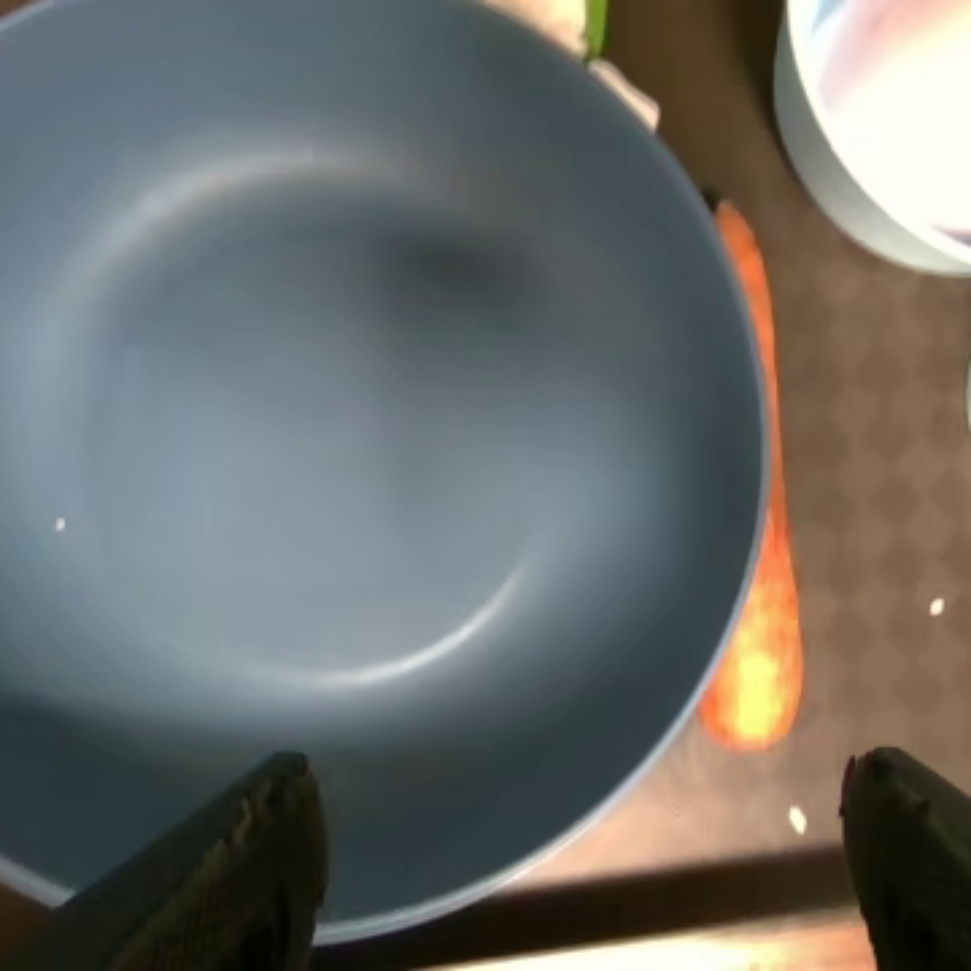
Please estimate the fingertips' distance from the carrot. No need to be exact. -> About 120 millimeters
